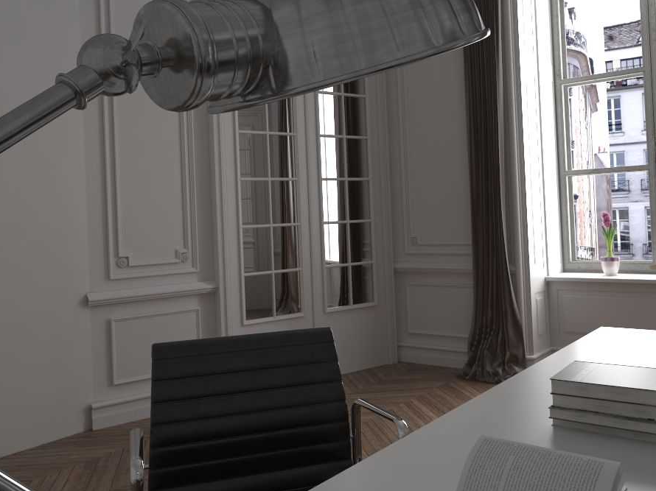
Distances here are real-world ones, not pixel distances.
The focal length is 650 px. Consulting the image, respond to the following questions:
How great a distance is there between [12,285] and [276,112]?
6.86ft

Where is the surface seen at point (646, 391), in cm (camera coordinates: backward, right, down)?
(-130, 63, 29)

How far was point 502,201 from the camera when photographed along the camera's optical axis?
4675 mm

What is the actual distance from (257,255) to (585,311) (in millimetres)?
2452

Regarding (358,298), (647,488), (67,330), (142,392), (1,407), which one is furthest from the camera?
(358,298)

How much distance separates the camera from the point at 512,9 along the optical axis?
15.2 feet

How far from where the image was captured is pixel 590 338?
2.32 m

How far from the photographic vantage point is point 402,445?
53.3 inches

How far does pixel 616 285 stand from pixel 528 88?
1.57 metres

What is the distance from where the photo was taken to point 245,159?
4.55 metres

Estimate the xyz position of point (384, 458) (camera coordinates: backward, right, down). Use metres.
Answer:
(-1.29, 0.11, 0.41)

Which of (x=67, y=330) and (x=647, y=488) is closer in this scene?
(x=647, y=488)

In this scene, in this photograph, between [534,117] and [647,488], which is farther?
[534,117]

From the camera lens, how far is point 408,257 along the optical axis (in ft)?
17.6

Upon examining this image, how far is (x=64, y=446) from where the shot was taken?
373 cm

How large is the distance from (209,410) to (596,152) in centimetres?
709

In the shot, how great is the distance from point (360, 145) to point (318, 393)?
12.0ft

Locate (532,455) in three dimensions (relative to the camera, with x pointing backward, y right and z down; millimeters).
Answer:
(-1030, 318, 326)

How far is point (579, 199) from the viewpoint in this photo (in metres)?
7.75

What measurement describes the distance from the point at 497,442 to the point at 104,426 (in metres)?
3.45

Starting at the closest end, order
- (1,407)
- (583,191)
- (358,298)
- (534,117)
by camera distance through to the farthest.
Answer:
(1,407), (534,117), (358,298), (583,191)

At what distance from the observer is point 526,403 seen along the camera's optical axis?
160 cm

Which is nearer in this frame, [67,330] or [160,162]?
[67,330]
